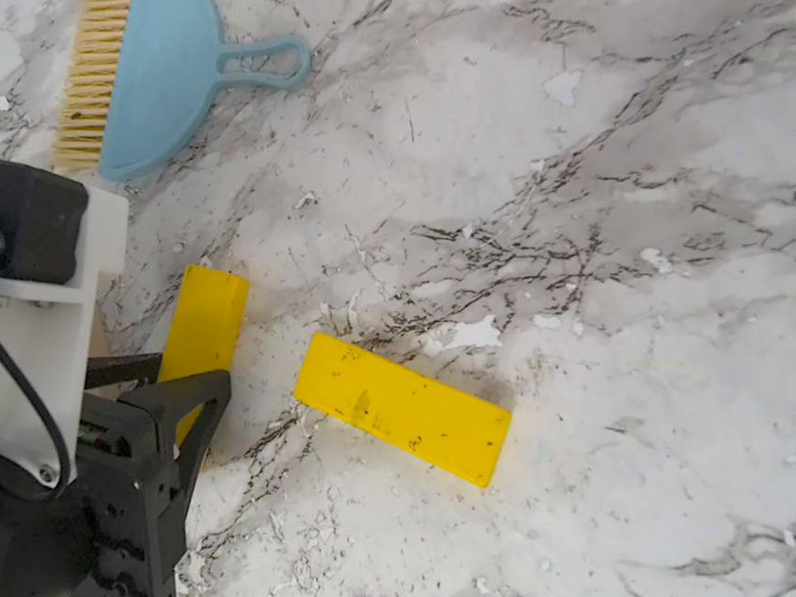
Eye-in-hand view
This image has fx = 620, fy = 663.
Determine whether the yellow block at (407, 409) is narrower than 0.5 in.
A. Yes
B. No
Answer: B
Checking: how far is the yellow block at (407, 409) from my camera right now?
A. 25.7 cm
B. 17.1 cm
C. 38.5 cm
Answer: A
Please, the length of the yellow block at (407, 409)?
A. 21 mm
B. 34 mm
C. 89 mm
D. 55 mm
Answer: C
